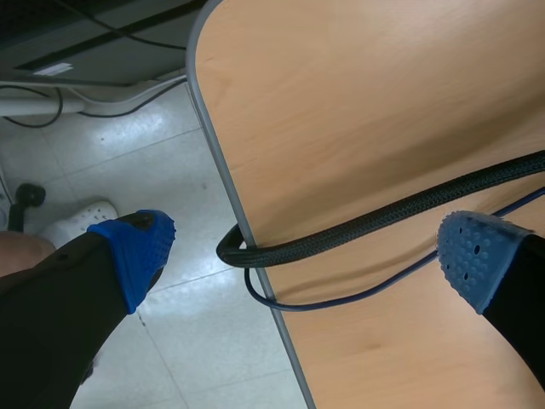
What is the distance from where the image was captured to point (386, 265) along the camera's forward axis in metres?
0.271

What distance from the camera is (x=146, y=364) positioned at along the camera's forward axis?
3.954 ft

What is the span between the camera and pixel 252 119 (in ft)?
0.793

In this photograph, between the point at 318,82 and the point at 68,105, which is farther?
the point at 68,105

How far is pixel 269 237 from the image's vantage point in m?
0.267

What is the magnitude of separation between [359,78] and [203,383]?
1274 millimetres

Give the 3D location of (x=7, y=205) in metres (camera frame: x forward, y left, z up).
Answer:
(1.029, 0.833, 0.015)

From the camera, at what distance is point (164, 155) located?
3.170 ft

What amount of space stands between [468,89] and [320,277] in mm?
175

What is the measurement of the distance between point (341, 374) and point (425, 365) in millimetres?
76

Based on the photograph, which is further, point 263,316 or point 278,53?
point 263,316

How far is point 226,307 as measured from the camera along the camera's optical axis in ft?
3.637

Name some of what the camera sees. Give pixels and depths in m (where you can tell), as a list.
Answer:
- wooden desk (383, 129): 0.240 m
- blue cable (359, 296)
- black cable (383, 216)

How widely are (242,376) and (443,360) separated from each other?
1060mm

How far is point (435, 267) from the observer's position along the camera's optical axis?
27.0 cm

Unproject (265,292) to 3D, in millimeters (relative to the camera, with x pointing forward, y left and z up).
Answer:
(283, 8, -69)

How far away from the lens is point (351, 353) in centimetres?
29.7

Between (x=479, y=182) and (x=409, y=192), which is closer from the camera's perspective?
(x=479, y=182)
